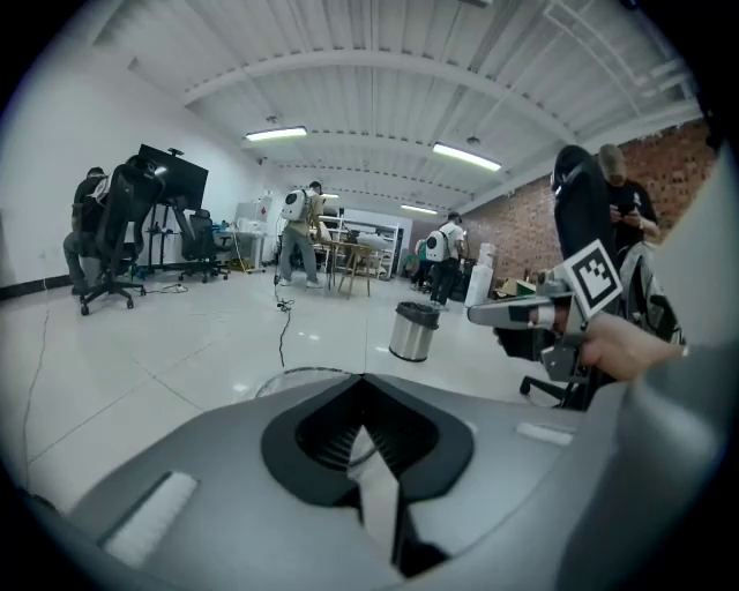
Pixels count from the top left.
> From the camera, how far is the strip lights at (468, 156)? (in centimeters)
208.4 centimeters
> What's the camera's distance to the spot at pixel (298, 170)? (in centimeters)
424.8 centimeters
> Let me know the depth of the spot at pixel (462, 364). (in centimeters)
99.8 centimeters
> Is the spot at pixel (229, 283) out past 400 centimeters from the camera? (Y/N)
N
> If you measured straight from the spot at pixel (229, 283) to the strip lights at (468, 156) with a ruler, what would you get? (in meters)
3.959 meters
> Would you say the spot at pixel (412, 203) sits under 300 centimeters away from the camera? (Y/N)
N
